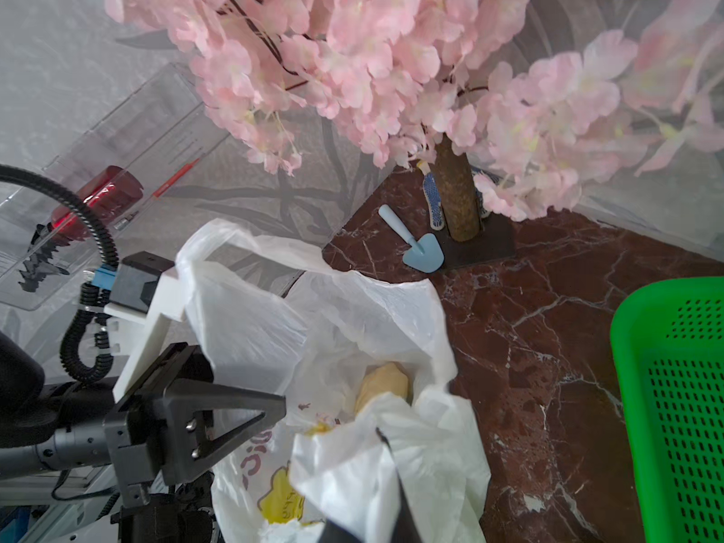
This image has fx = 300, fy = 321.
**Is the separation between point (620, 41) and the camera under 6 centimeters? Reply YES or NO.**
NO

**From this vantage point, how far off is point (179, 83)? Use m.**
0.48 meters

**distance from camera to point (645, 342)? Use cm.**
36 centimeters

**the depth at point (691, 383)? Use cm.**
34 centimeters

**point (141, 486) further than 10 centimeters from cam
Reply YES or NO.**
YES

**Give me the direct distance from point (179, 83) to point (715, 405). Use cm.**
79 centimeters

